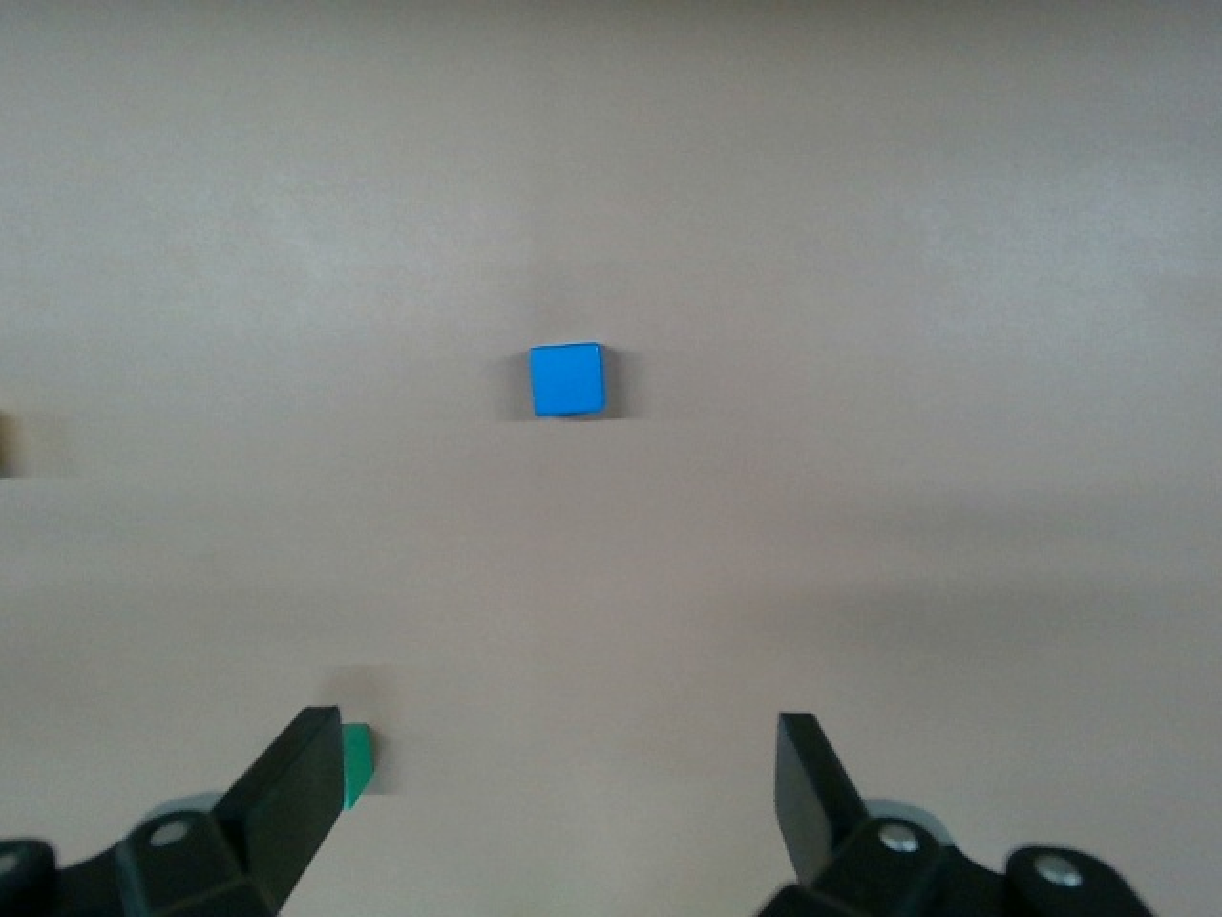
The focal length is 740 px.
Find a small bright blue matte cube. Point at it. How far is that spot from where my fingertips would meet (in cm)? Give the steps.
Where the fingertips would meet: pixel (567, 730), depth ≈ 16.4 cm
Small bright blue matte cube: pixel (566, 371), depth ≈ 52.4 cm
Ahead = object depth − fingertip depth = 52.4 − 16.4 = 36.0 cm
Right of the fingertips ≈ -2.4 cm
Down from the fingertips ≈ -12.3 cm
Total distance = √(ahead² + right² + down²) = √(36.0² + (-2.4)² + (-12.3)²) = 38.1 cm
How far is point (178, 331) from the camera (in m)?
0.576
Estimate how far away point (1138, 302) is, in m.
0.546
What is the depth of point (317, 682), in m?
0.617
